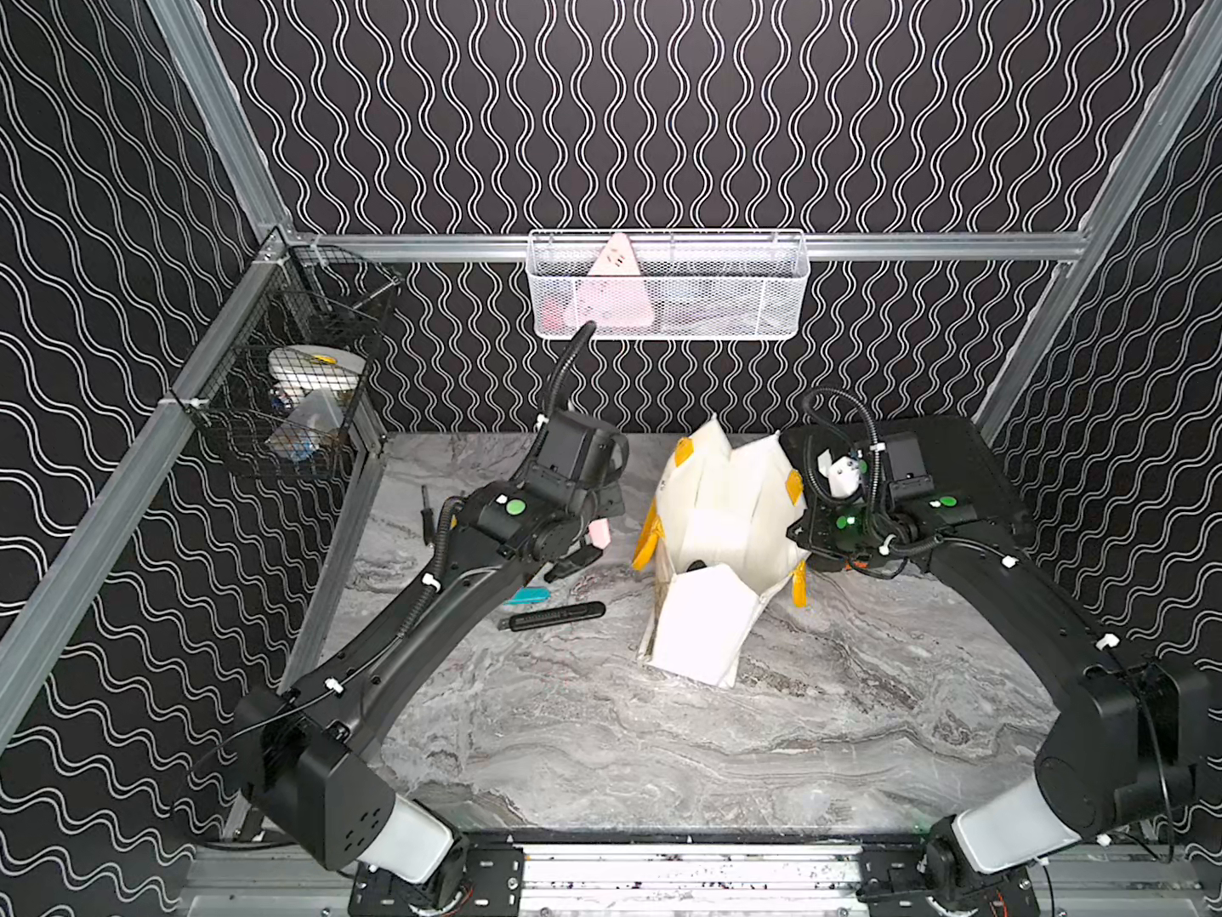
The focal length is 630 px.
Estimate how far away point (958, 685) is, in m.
0.924
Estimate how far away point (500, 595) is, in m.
0.517
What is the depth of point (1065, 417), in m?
1.021
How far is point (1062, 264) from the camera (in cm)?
98.1
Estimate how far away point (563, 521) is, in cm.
55.5
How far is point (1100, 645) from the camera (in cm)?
47.3
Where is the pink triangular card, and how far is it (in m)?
(606, 295), 0.881 m
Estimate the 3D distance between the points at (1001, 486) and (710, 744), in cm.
65.0
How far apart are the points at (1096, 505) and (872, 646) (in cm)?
38.7
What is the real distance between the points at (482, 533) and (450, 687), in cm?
48.7
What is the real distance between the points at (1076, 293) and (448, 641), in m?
1.057
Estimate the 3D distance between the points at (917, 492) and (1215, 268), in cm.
46.7
